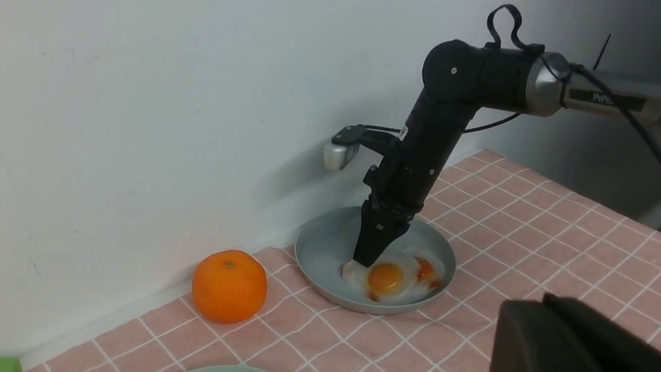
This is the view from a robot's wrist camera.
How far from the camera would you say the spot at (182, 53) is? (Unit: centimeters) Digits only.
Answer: 54.5
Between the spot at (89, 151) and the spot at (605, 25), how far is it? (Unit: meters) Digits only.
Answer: 0.898
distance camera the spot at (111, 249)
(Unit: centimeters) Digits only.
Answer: 59.3
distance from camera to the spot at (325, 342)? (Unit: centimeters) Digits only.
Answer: 63.8
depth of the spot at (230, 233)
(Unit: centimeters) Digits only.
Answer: 69.6
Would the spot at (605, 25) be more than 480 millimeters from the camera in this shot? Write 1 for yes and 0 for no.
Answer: 1
